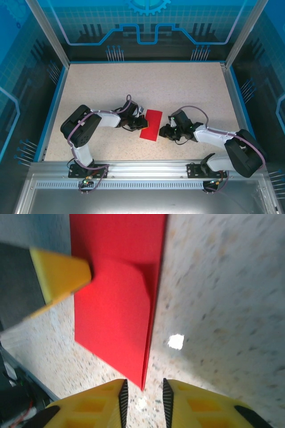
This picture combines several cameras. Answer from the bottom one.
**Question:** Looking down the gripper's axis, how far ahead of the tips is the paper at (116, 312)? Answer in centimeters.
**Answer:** Roughly 5.2 cm.

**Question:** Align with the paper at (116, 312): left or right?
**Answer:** Left.

